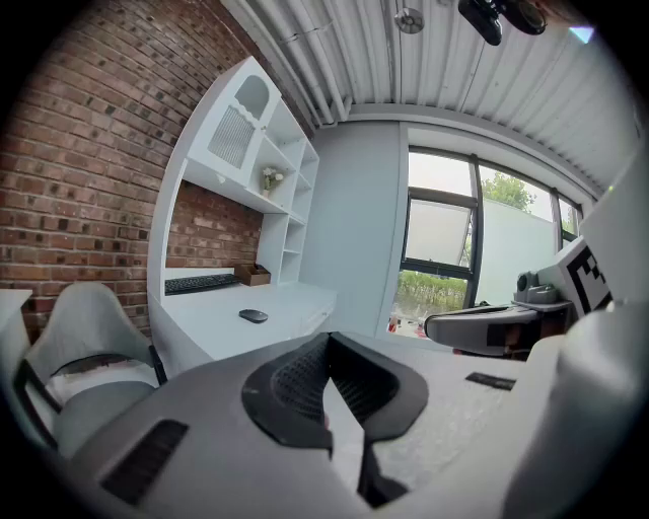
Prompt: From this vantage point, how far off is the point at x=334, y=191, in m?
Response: 1.52 m

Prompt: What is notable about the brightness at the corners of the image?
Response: The corners are dark from vignetting.

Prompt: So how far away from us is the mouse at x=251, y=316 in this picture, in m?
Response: 0.46 m

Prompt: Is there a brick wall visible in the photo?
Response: Yes, a brick wall is visible on the left side of the photo.

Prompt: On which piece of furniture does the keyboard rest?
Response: The keyboard rests on the white desk.

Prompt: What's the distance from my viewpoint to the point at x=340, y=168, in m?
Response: 1.52 m

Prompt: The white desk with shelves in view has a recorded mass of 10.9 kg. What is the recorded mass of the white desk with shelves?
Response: 10.9 kg

